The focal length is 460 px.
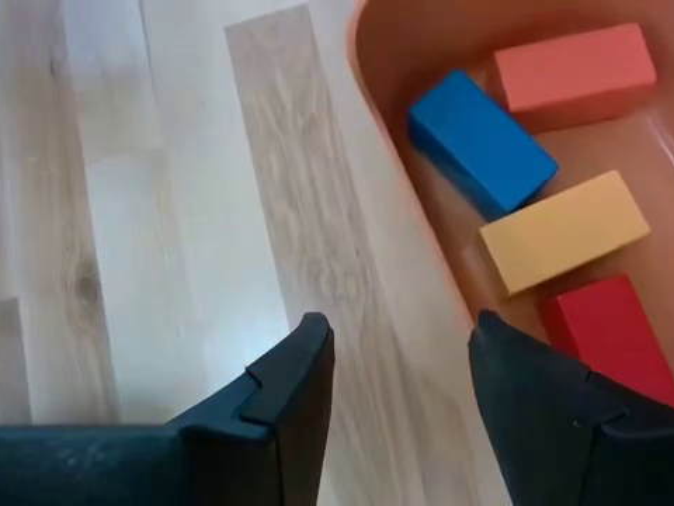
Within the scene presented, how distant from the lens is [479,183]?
0.596 ft

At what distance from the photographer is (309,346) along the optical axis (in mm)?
85

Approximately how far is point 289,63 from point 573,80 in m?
0.14

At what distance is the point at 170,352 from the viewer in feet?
0.71

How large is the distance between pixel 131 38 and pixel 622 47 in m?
0.24

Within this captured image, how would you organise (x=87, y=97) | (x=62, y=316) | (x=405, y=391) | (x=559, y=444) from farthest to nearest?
(x=87, y=97), (x=62, y=316), (x=405, y=391), (x=559, y=444)

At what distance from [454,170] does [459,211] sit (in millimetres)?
22

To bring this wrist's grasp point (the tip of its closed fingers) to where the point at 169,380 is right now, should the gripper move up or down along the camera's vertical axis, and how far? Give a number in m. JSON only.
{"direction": "down", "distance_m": 0.039}

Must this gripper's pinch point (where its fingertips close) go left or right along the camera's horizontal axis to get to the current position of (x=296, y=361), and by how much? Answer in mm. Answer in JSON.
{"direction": "left", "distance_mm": 22}

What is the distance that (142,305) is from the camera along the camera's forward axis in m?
0.22

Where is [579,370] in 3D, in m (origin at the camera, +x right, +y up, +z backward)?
(0.040, -0.019, -0.072)

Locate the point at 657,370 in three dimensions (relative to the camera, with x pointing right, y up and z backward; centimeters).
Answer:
(11.7, -4.3, -15.8)

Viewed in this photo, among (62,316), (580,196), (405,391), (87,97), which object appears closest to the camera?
(580,196)

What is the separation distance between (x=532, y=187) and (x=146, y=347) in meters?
0.19

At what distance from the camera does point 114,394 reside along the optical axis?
0.715ft

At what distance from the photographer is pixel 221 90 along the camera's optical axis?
0.786ft

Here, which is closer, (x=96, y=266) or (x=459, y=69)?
(x=459, y=69)

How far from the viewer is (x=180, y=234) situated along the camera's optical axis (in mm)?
228

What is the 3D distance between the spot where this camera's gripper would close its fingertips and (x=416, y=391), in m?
0.10

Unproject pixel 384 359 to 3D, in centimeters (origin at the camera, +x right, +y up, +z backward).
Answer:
(2.1, -4.8, -20.5)

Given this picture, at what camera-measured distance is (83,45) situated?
25.5 centimetres

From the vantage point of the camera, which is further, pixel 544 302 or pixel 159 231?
pixel 159 231

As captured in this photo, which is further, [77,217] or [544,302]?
[77,217]

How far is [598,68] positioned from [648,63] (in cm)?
2.0

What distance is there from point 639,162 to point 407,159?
10.6 cm

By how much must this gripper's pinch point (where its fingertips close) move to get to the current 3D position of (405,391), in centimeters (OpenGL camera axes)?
(1.5, -4.2, -9.2)

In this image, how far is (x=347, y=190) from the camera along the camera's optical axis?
0.22 meters
